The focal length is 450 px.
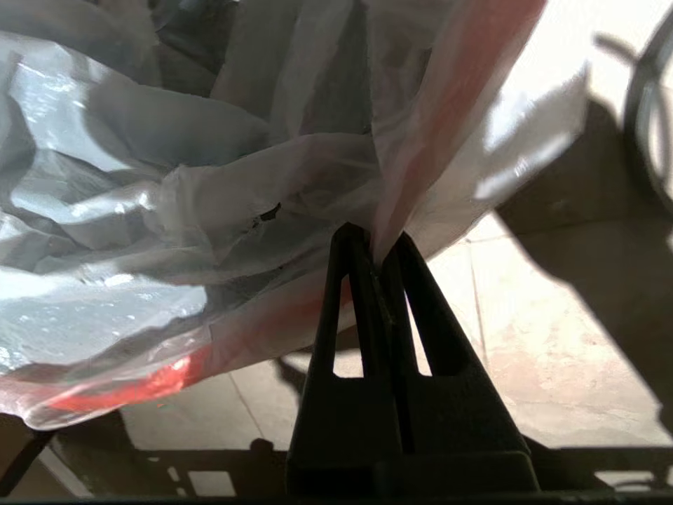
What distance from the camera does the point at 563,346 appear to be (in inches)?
18.39

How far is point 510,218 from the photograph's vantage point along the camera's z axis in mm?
403

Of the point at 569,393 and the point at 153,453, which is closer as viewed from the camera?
the point at 569,393

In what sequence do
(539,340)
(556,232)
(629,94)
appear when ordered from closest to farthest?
1. (629,94)
2. (556,232)
3. (539,340)

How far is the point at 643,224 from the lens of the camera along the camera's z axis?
1.276 ft

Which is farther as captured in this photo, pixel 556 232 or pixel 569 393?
pixel 569 393

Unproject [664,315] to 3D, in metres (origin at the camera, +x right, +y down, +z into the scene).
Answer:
(0.317, 0.061, 0.432)

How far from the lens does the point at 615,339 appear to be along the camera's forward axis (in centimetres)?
45.4

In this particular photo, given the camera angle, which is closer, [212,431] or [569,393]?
[569,393]

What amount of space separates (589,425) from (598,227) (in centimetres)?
26.2

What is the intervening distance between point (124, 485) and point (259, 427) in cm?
30.5

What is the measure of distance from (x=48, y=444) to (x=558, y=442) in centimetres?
72.9

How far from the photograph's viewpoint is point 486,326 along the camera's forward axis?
0.468 m

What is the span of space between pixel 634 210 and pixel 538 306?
0.122 m

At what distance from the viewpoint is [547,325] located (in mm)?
456

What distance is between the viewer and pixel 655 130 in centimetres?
34.8

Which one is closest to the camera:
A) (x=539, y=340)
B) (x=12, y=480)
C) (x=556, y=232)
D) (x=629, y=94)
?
(x=629, y=94)

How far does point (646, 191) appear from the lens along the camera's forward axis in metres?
0.373

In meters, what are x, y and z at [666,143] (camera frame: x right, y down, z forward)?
(0.260, -0.086, 0.352)

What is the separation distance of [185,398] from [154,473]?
0.204 m

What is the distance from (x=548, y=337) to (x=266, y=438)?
0.384 meters

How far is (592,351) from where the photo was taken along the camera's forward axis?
0.465 meters

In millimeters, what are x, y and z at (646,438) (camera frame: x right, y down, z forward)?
(359, 215, 517)
